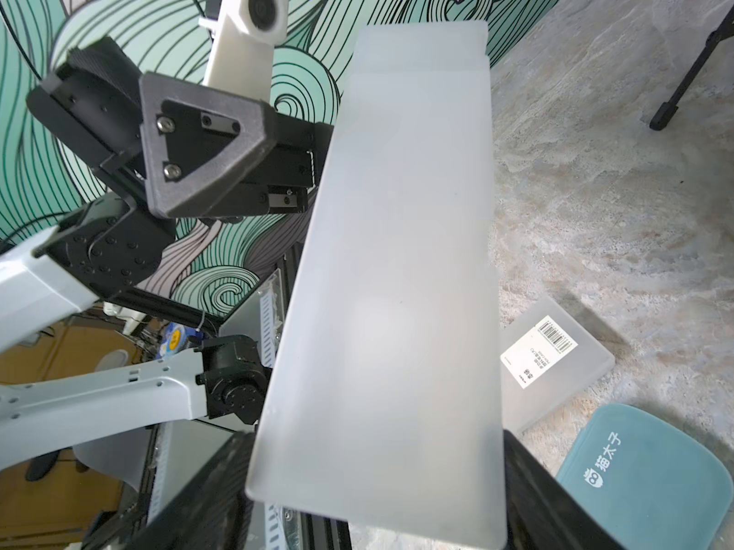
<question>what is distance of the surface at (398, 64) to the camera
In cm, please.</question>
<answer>~15.8 cm.</answer>
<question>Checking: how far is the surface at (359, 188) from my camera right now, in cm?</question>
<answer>~12.9 cm.</answer>
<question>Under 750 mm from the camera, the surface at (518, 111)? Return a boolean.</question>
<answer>True</answer>
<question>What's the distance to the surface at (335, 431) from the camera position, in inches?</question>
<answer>~3.4 in.</answer>
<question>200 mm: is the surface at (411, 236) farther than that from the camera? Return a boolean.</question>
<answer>False</answer>
